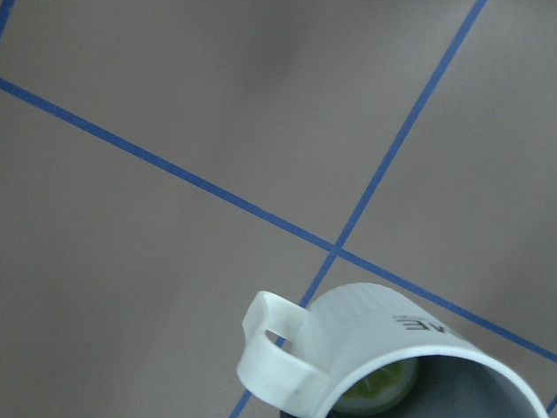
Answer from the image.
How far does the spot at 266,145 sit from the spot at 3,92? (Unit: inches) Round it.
10 in
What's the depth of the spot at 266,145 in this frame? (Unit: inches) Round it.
17 in
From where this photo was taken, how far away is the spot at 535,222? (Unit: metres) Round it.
0.49 m
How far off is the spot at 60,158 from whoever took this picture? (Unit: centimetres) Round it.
41 cm
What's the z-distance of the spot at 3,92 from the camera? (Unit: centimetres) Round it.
39 cm
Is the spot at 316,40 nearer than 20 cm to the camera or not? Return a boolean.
false
